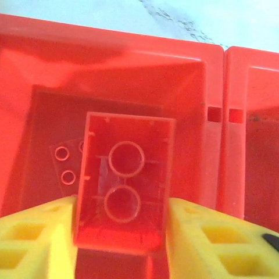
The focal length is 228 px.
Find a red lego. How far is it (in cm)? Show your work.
Pixel: (124, 181)
Opposite edges: (118, 252), (130, 115)
Apparent span = √((130 - 118)² + (252 - 115)²) = 138 px
Real span ≈ 4.5 cm
Distance from the camera = focal length × real span / apparent span = 228 × 4.5 / 138 = 7.4 cm
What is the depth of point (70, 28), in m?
0.104
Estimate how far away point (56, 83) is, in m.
0.154
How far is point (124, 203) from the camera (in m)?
0.080
